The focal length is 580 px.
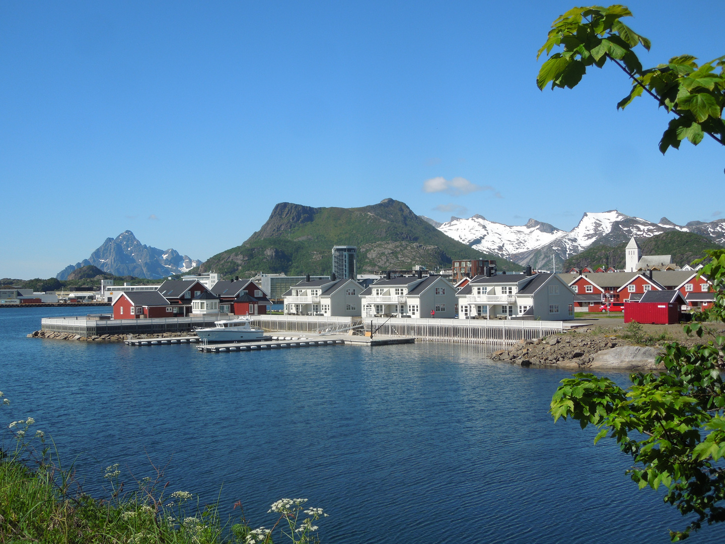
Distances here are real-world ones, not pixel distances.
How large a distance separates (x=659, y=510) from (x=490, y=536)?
6.02 metres

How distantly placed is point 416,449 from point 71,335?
224 ft

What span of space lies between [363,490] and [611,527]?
771 centimetres

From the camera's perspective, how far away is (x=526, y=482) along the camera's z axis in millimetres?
20203

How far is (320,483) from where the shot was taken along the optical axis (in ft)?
65.9

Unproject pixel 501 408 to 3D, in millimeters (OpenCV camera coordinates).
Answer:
(7524, 7361, 31188)

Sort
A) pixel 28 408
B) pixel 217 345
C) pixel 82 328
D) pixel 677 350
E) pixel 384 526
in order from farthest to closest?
pixel 82 328
pixel 217 345
pixel 28 408
pixel 384 526
pixel 677 350

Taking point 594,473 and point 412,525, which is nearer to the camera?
point 412,525

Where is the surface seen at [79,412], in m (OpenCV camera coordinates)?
(-15.89, 7.88, 32.44)

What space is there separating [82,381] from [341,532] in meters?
34.0

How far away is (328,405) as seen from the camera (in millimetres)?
33219

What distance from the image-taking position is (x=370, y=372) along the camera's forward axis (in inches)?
1770

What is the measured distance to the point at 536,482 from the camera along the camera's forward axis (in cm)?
2019

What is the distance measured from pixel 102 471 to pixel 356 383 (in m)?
21.3

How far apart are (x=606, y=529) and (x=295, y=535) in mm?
9007

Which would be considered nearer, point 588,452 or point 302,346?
point 588,452

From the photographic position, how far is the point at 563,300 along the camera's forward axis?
67.8 m

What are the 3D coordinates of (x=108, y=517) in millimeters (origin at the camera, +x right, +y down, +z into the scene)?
(-4921, 4755, 11180)

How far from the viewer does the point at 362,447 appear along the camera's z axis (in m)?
24.5

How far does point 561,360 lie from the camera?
47531 mm

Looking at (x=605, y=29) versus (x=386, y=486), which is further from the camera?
(x=386, y=486)

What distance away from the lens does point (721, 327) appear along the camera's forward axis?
176ft

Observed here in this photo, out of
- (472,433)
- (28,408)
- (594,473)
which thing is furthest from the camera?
(28,408)
